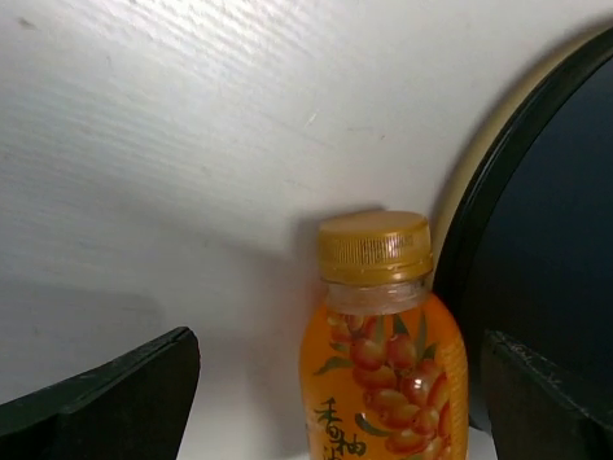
the bottle located at (384,355) from gripper fingertips - 2cm.
